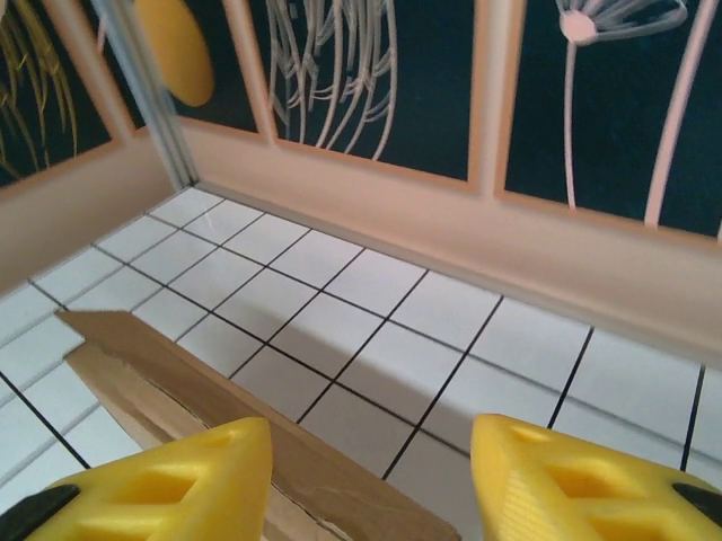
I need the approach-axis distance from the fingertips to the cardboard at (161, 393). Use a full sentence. The approach-axis offset between the TCP and the cardboard at (161, 393) is 12.3 cm.
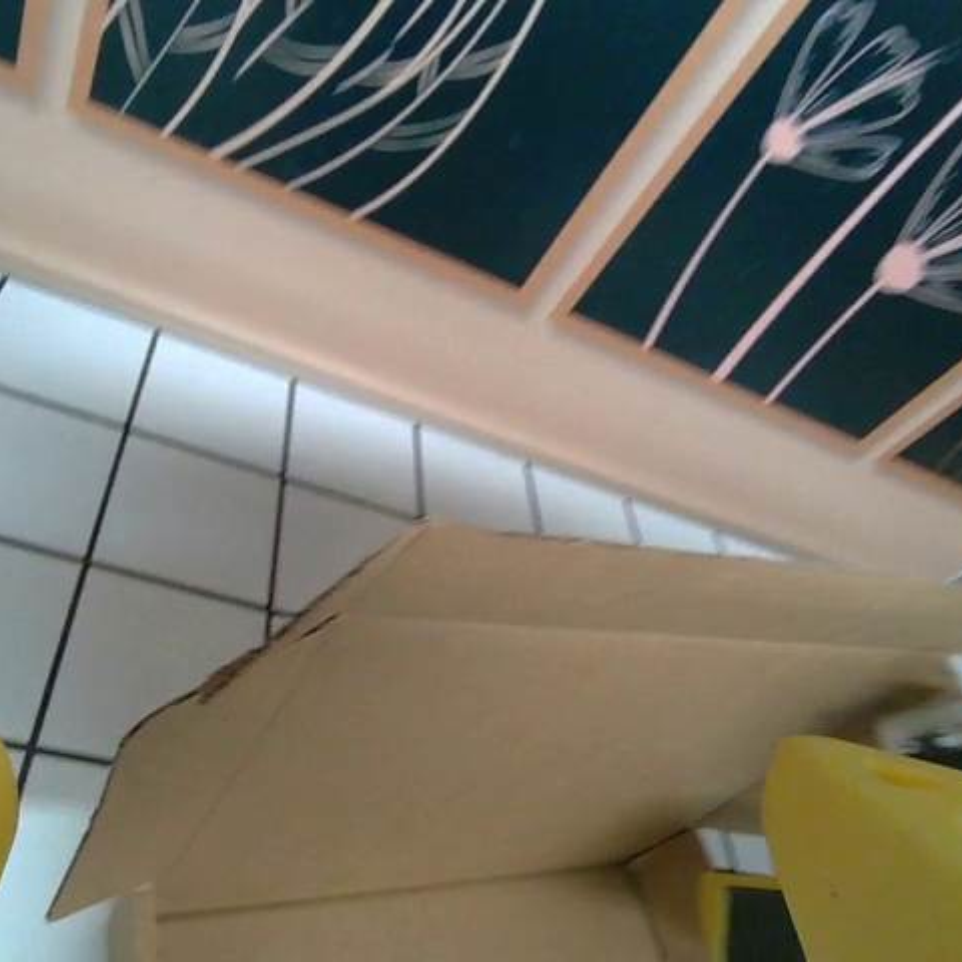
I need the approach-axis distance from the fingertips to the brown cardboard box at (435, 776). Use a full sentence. The approach-axis offset between the TCP and the brown cardboard box at (435, 776) is 13.4 cm.
